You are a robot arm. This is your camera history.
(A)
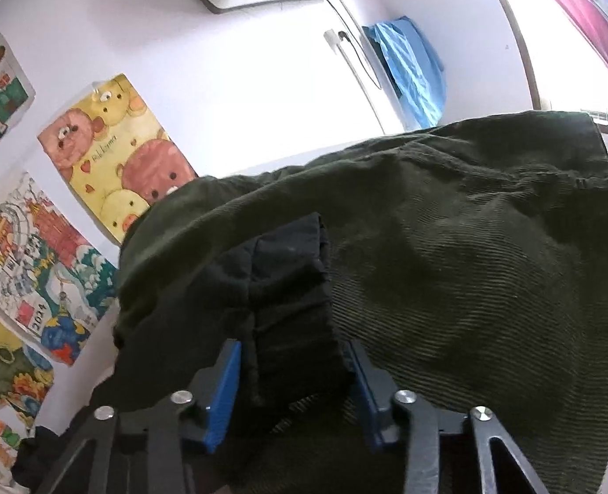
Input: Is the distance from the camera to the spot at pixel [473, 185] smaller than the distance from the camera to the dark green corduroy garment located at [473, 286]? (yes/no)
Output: no
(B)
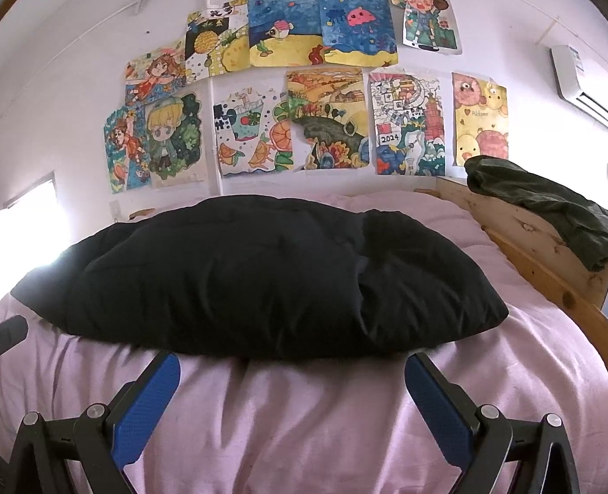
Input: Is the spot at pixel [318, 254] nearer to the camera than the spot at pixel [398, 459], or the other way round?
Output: the spot at pixel [398, 459]
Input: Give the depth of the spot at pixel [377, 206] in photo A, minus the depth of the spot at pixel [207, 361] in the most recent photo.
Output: -4.4 centimeters
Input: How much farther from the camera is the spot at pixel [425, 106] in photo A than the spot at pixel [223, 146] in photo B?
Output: 43.0 centimeters
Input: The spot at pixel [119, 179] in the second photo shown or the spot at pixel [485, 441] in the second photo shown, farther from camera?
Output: the spot at pixel [119, 179] in the second photo shown
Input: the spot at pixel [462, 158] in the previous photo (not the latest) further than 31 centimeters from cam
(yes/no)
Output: no
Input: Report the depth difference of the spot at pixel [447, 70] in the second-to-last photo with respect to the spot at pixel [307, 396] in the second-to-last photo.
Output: 115.8 centimeters
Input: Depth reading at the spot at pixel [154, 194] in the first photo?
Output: 54.4 centimeters
